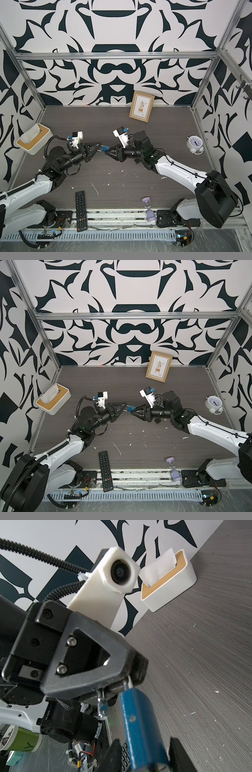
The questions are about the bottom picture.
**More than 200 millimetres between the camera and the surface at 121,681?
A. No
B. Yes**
A.

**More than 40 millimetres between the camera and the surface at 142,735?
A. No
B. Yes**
B.

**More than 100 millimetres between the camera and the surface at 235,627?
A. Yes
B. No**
A.

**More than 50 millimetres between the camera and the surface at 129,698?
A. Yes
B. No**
A.

